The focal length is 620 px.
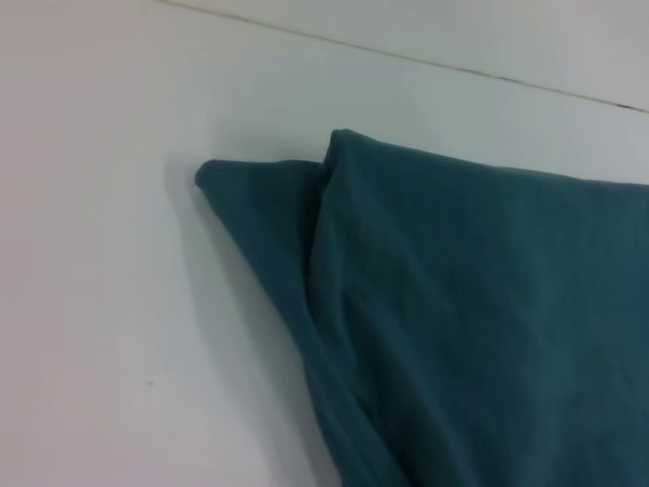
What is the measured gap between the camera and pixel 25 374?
189 millimetres

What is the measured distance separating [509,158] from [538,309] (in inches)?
4.63

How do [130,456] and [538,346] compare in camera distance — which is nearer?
[130,456]

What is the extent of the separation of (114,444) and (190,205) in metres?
0.095

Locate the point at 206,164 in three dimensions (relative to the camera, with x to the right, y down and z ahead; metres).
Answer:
(-0.044, -0.033, 0.247)

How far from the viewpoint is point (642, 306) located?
305mm

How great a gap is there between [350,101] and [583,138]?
0.570 feet

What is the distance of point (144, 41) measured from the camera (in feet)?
0.918

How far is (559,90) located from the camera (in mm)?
419

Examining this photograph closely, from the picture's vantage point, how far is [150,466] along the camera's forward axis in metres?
0.190

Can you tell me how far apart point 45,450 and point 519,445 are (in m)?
0.159

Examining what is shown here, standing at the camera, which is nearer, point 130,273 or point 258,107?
point 130,273

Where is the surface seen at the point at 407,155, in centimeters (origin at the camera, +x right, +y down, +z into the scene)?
(3.9, -4.0, 26.8)

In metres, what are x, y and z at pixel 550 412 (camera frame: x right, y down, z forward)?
(0.089, 0.063, 0.240)

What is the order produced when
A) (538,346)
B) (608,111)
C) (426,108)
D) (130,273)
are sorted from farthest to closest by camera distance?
1. (608,111)
2. (426,108)
3. (538,346)
4. (130,273)

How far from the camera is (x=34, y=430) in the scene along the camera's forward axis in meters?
0.182

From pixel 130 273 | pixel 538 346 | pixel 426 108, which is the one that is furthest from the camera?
pixel 426 108

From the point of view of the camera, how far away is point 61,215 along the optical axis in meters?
0.220

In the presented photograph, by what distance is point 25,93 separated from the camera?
9.43 inches

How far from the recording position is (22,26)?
0.837ft

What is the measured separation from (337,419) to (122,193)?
0.379ft

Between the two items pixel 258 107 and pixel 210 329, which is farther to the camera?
pixel 258 107

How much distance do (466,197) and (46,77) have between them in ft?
0.598
